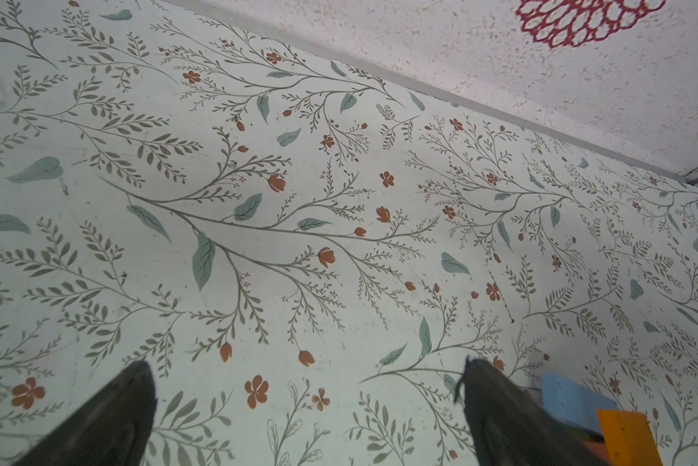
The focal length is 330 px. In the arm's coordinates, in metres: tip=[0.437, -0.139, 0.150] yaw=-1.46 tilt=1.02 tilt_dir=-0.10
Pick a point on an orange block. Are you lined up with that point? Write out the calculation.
Orange block: at (630, 448)
Where the gripper would land if it went straight down: (240, 388)
Error right in the picture ≈ 0.258 m
Error up in the picture ≈ -0.037 m
Picture right, in the arm's axes = (cos(yaw), sin(yaw)) = (cos(-1.46), sin(-1.46)) = (0.111, -0.994)
Picture up, in the arm's axes = (-sin(yaw), cos(yaw)) = (0.994, 0.111)
Move = error right · picture right + error up · picture up = 0.258 · (0.111, -0.994) + (-0.037) · (0.994, 0.111) = (-0.008, -0.261) m
Target = tip + move = (0.437, -0.139) + (-0.008, -0.261) = (0.429, -0.400) m
Distance to move = √((-0.008)² + (-0.261)²) = 0.261 m
Lined up (within 0.02 m)? 0.261 ≥ 0.02, so no
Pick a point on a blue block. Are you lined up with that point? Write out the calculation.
Blue block: at (572, 404)
Where the gripper would land if it went straight down: (240, 388)
Error right in the picture ≈ 0.255 m
Error up in the picture ≈ -0.013 m
Picture right, in the arm's axes = (cos(yaw), sin(yaw)) = (cos(-1.46), sin(-1.46)) = (0.111, -0.994)
Picture up, in the arm's axes = (-sin(yaw), cos(yaw)) = (0.994, 0.111)
Move = error right · picture right + error up · picture up = 0.255 · (0.111, -0.994) + (-0.013) · (0.994, 0.111) = (0.015, -0.255) m
Target = tip + move = (0.437, -0.139) + (0.015, -0.255) = (0.452, -0.394) m
Distance to move = √(0.015² + (-0.255)²) = 0.255 m
Lined up (within 0.02 m)? 0.255 ≥ 0.02, so no
